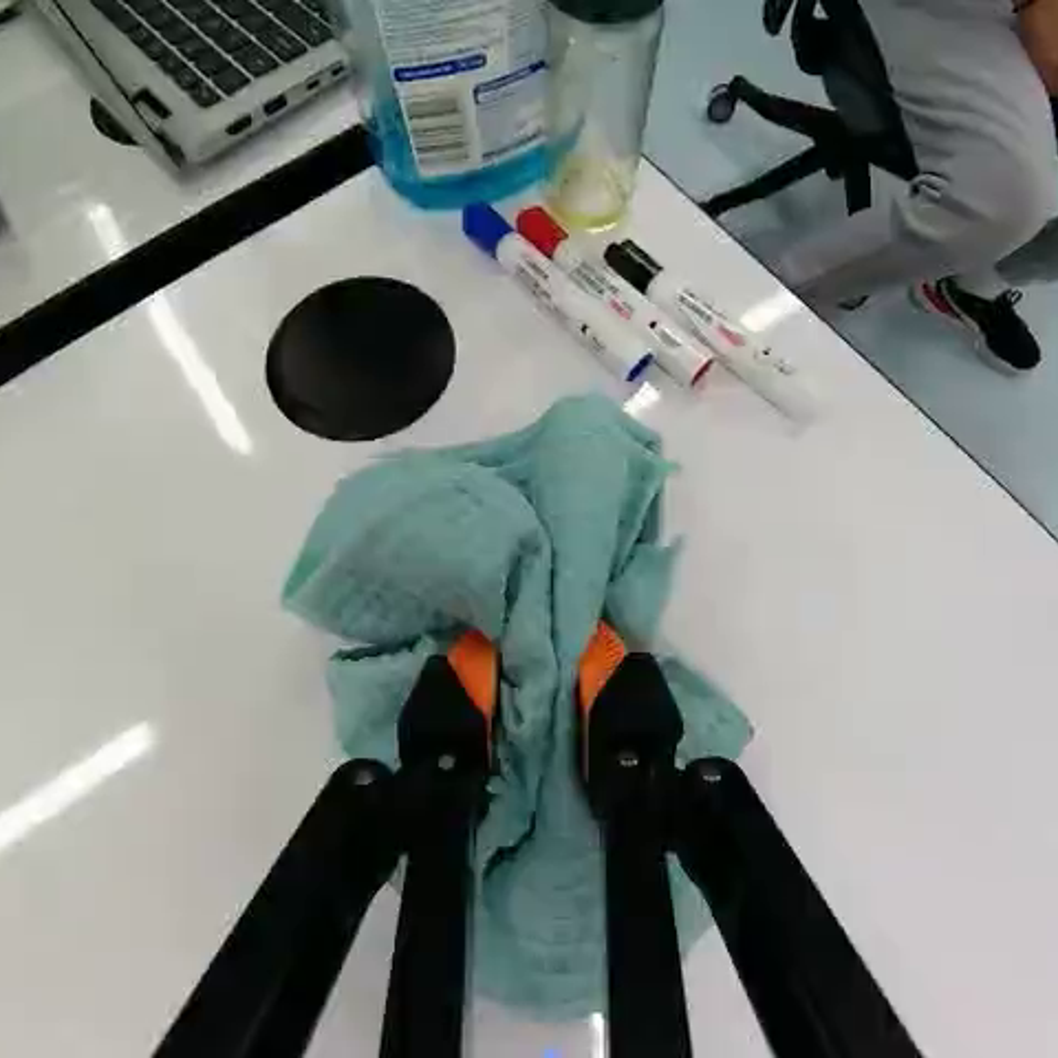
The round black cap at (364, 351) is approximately 0.089 metres in width.
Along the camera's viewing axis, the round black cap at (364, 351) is 0.251 metres out.
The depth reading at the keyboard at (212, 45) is 0.277 metres.
